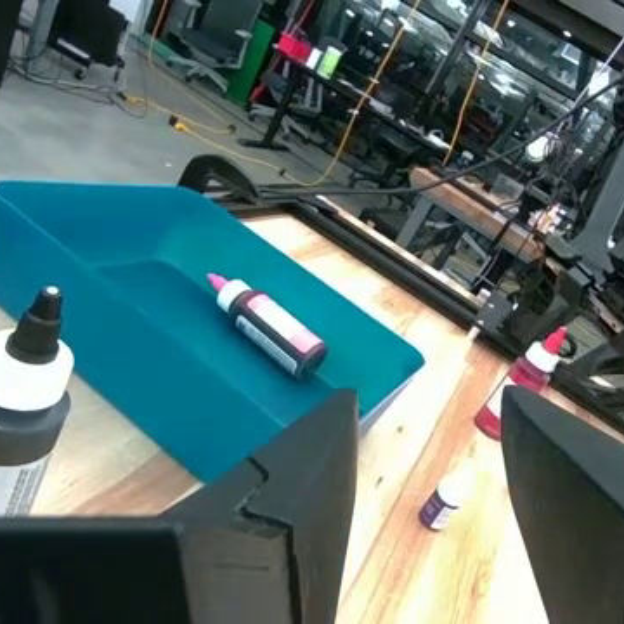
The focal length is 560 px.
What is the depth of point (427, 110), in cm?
357.0
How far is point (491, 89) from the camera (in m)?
3.50
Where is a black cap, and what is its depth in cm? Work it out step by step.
Location: (35, 338)
Endpoints: (23, 361), (61, 297)
Apparent span = sqrt((61 - 23)^2 + (361 - 297)^2) = 74 px
Actual span ≈ 2.4 cm
Distance from the camera = focal length * actual span / apparent span = 560 * 2.4 / 74 = 18.2 cm
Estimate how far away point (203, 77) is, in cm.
434.1
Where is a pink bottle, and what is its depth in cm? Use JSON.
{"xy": [531, 370], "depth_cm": 51.2}
